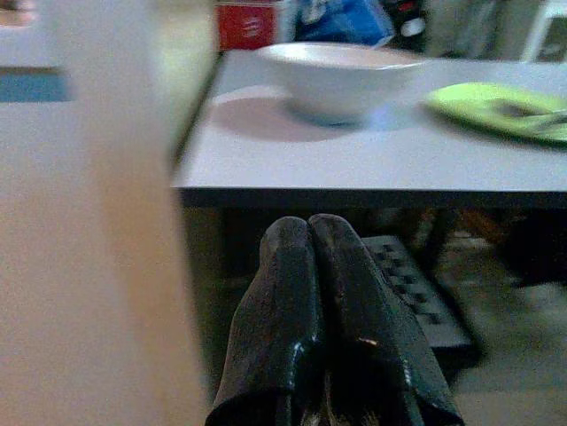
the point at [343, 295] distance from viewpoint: 6 cm
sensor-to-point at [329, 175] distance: 31 cm
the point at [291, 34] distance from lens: 97 cm
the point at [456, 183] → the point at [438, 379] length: 29 cm
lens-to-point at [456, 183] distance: 31 cm
